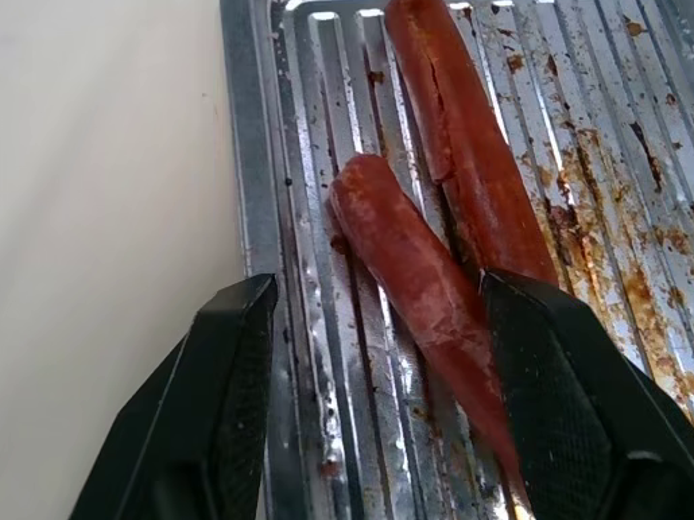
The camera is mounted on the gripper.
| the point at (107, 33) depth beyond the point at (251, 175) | 3.0 cm |
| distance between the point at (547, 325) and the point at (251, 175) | 7.3 cm |
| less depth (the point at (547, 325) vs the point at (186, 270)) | the point at (547, 325) |
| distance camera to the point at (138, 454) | 6.1 cm |
